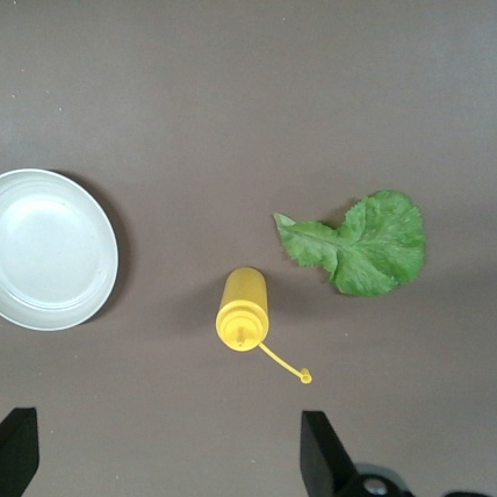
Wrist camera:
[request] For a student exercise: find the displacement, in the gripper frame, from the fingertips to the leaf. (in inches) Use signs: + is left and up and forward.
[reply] -8.1, 0.9, 13.3
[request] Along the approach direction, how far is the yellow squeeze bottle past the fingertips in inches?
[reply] 8.9
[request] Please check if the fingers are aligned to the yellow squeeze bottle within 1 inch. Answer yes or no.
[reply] no
